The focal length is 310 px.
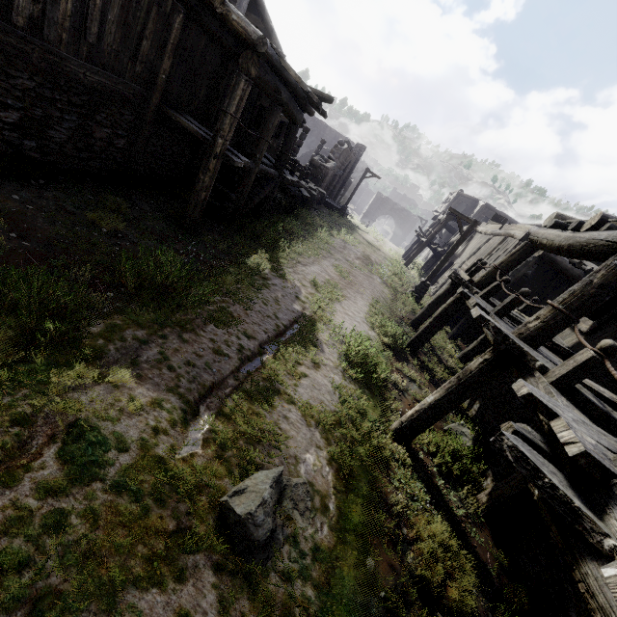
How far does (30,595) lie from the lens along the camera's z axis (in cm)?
216

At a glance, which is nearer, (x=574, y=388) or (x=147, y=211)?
(x=574, y=388)

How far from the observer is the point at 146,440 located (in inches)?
134

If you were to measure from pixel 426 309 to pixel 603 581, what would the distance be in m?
10.6

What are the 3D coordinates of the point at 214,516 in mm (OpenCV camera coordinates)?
(-964, 2131, 3164)

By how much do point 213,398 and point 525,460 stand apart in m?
3.63

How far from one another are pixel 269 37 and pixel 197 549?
19399 millimetres

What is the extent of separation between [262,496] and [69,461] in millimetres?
1862

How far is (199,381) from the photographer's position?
14.7 feet

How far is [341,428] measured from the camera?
5.16m

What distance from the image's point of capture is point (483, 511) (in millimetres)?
5691

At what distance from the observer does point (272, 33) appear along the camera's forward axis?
14703mm

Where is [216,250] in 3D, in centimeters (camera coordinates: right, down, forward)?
(-260, -165, 871)

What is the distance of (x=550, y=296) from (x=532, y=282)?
959mm

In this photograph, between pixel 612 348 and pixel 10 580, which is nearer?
pixel 10 580

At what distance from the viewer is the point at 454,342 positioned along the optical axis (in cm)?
1392

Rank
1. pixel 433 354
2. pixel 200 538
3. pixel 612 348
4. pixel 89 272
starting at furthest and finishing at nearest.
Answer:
pixel 433 354, pixel 89 272, pixel 612 348, pixel 200 538

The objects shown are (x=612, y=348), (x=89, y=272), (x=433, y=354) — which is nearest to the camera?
(x=612, y=348)

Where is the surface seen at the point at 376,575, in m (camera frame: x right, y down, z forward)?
(0.84, 3.28, 3.80)

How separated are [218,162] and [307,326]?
4967mm

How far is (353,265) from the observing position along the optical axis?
596 inches

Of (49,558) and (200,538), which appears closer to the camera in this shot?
(49,558)

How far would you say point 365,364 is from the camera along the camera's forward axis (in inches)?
297
